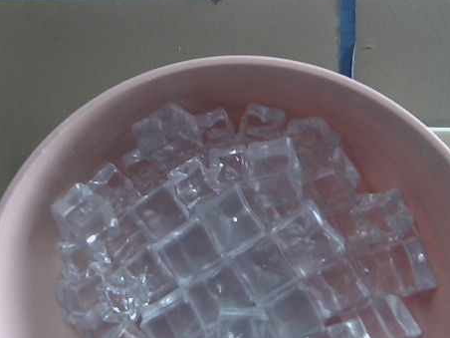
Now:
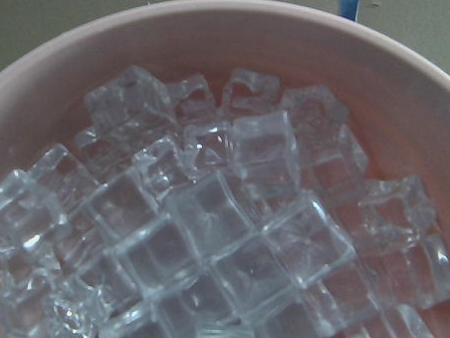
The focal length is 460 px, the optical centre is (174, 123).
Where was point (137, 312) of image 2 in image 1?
[171, 298]
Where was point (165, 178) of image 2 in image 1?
[194, 191]
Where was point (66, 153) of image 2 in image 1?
[115, 170]
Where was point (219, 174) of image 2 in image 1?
[237, 187]
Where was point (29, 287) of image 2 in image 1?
[87, 276]
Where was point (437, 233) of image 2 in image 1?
[416, 236]
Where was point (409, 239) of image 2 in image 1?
[390, 240]
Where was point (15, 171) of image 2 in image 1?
[77, 185]
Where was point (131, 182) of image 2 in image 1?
[168, 193]
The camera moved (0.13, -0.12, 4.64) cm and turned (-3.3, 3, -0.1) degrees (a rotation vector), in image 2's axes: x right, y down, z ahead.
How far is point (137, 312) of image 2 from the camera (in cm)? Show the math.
Match in image 1: (171, 298)
Lens distortion: small
Without the rotation = (171, 298) rotated by (3.3, -3, 0.1) degrees = (147, 269)
Parallax in y = 269 − 312 = -43 px
Pixels from centre = 269 − 123 = 146 px
Depth = (focal length × move down − pixels from centre × move ahead) ÷ parallax = (460 × (-0.12) − 146 × 4.64) ÷ (-43) = (-55.2 − 677.44) ÷ (-43) = -732.64 ÷ (-43) = 17.0 cm
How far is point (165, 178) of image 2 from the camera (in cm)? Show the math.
Match in image 1: (194, 191)
Lens distortion: small
Without the rotation = (194, 191) rotated by (3.3, -3, 0.1) degrees = (170, 164)
Parallax in y = 164 − 178 = -14 px
Pixels from centre = 164 − 123 = 41 px
Depth = (focal length × move down − pixels from centre × move ahead) ÷ parallax = (460 × (-0.12) − 41 × 4.64) ÷ (-14) = (-55.2 − 190.24) ÷ (-14) = -245.44 ÷ (-14) = 17.5 cm
